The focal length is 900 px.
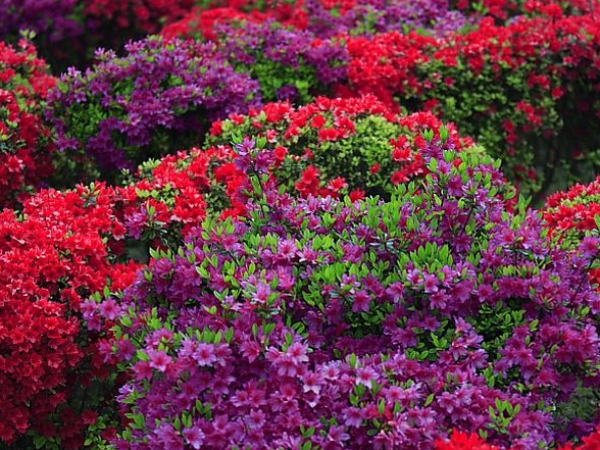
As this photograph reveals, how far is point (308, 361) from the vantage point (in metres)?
2.76

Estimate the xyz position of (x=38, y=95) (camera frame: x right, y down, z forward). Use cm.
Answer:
(-149, -74, 522)

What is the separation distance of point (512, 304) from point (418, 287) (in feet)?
1.17

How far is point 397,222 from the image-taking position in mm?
3184

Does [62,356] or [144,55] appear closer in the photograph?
[62,356]

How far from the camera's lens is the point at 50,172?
16.7 ft

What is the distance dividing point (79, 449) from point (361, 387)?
1678 millimetres

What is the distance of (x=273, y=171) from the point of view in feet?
13.6

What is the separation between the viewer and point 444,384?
2.73m

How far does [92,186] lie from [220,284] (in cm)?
140

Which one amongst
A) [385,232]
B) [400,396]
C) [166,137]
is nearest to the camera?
[400,396]

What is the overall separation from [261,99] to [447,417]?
2942 mm

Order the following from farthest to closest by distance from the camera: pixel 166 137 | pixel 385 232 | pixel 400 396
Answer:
pixel 166 137
pixel 385 232
pixel 400 396

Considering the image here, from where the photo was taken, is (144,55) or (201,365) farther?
(144,55)

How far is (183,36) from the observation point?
655 cm

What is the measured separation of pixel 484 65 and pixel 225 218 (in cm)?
262

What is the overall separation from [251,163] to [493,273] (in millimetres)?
1272

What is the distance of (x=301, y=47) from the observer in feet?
17.8

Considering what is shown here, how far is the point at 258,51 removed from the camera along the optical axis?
553 centimetres

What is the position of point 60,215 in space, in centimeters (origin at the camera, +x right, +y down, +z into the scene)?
(-103, -4, 392)

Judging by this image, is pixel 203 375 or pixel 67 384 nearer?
pixel 203 375

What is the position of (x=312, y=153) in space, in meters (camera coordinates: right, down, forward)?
(0.06, -0.33, 4.20)

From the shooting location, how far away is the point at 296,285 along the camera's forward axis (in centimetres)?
302
